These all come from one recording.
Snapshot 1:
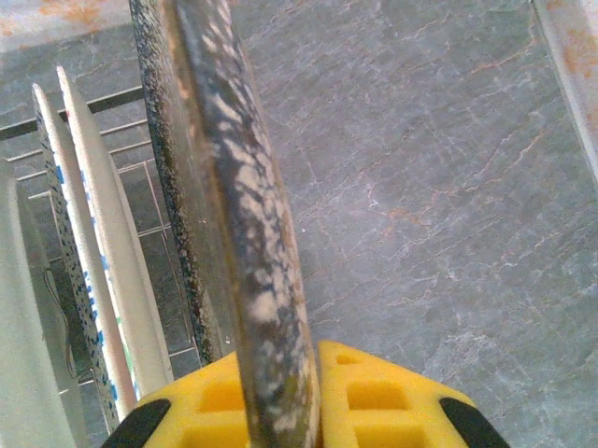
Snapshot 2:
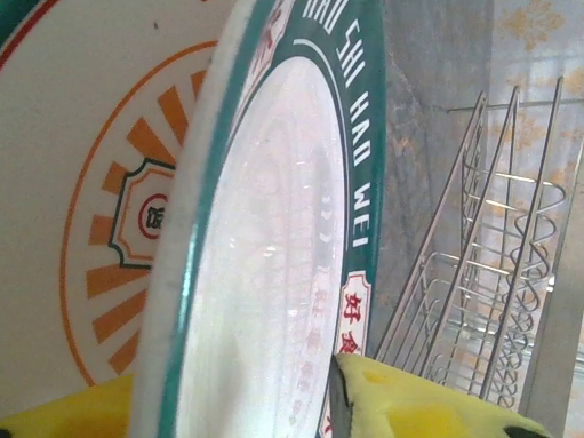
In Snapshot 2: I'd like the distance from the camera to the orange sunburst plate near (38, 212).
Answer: 8.2 cm
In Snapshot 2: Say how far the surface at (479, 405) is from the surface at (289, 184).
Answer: 8.7 cm
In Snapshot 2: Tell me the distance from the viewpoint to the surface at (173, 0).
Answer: 9.8 cm
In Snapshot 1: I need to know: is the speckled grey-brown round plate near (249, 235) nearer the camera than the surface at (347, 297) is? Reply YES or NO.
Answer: YES
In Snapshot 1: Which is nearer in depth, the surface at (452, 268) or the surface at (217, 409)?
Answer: the surface at (217, 409)
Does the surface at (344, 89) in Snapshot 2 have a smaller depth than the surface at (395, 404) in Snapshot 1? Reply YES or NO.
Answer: NO
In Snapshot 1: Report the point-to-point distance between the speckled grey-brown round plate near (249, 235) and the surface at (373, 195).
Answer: 32.4 cm
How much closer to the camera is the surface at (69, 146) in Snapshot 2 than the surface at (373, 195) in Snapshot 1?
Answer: 27.1 cm
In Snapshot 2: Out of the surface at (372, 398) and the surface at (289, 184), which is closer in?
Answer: the surface at (372, 398)
